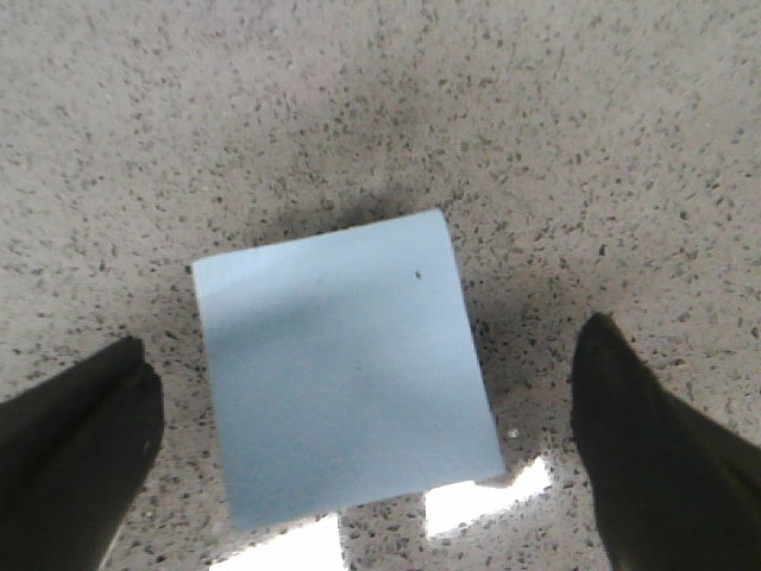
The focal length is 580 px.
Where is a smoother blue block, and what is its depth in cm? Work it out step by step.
Location: (350, 397)
Endpoints: (313, 237), (370, 499)
Apparent size = √((370 - 313)² + (499 - 237)²) = 268 px
True size ≈ 5.8 cm
Distance = focal length × true size / apparent size = 580 × 5.8 / 268 = 12.6 cm
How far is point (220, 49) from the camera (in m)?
0.20
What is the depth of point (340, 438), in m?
0.12
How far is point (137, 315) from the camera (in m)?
0.19
